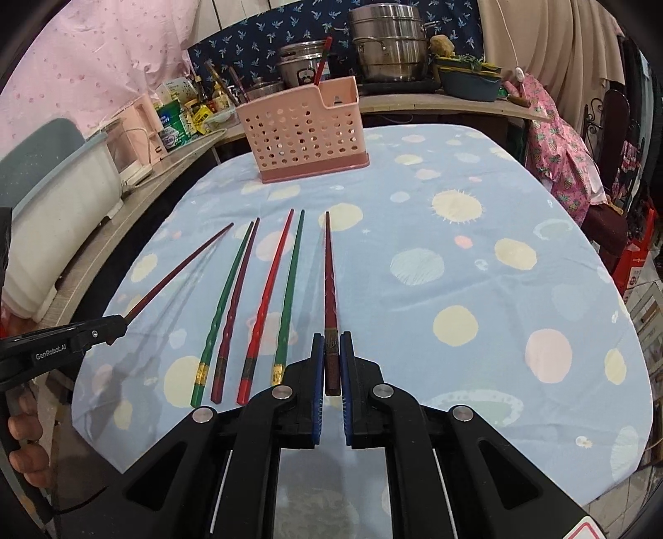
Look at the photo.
Camera distance of the red chopstick at 322,62? Measure in millimetres.
261 mm
I'd like the distance from the camera to the holder at 303,129. Measure in millimetres.
334 mm
Which is the closer of the two, pixel 343,222 or pixel 316,278?
pixel 316,278
